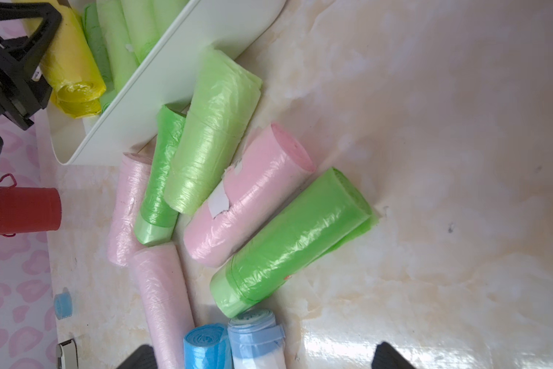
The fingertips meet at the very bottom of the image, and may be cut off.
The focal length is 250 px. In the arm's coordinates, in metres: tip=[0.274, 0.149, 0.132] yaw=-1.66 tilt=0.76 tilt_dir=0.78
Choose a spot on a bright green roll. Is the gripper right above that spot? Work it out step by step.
Bright green roll: pixel (227, 89)
Spot straight below the gripper: (352, 286)
Error right in the image ≈ -0.084 m
Error up in the image ≈ 0.146 m
Image right, in the arm's axes = (cos(yaw), sin(yaw)) = (cos(-1.66), sin(-1.66)) = (-0.089, -0.996)
Image up, in the arm's axes = (-sin(yaw), cos(yaw)) = (0.996, -0.089)
Move = error right × image right + error up × image up = -0.084 × (-0.089, -0.996) + 0.146 × (0.996, -0.089) = (0.153, 0.071) m
New position = tip + move = (0.274, 0.149) + (0.153, 0.071) = (0.427, 0.220) m
Distance to move = √(0.153² + 0.071²) = 0.169 m
Lined up (within 0.02 m)? 0.169 ≥ 0.02, so no
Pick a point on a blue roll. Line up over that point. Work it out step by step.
Blue roll: pixel (207, 347)
Spot straight below the gripper: (352, 286)
Error right in the image ≈ -0.129 m
Error up in the image ≈ -0.071 m
Image right, in the arm's axes = (cos(yaw), sin(yaw)) = (cos(-1.66), sin(-1.66)) = (-0.089, -0.996)
Image up, in the arm's axes = (-sin(yaw), cos(yaw)) = (0.996, -0.089)
Move = error right × image right + error up × image up = -0.129 × (-0.089, -0.996) + (-0.071) × (0.996, -0.089) = (-0.059, 0.135) m
New position = tip + move = (0.274, 0.149) + (-0.059, 0.135) = (0.215, 0.284) m
Distance to move = √((-0.059)² + 0.135²) = 0.147 m
Lined up before moving (within 0.02 m)? 0.147 ≥ 0.02, so no
